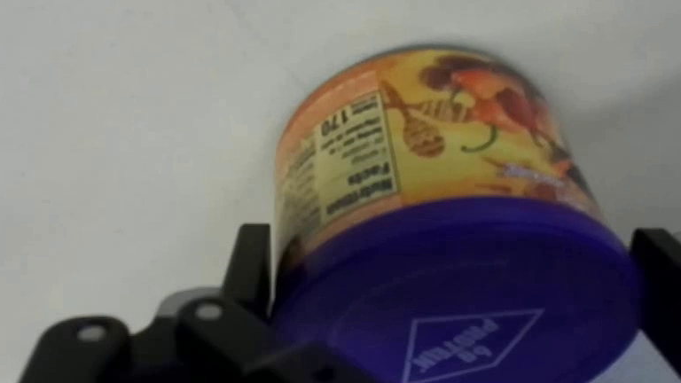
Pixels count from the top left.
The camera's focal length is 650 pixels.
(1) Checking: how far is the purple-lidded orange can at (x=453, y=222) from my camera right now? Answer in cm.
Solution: 13.0
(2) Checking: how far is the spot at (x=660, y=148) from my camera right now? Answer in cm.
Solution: 20.2
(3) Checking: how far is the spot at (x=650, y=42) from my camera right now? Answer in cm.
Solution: 17.5
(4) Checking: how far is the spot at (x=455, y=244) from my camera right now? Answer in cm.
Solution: 13.1
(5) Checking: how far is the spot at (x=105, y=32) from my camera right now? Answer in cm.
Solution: 16.6
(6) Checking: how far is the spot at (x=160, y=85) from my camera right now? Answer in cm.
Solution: 17.9
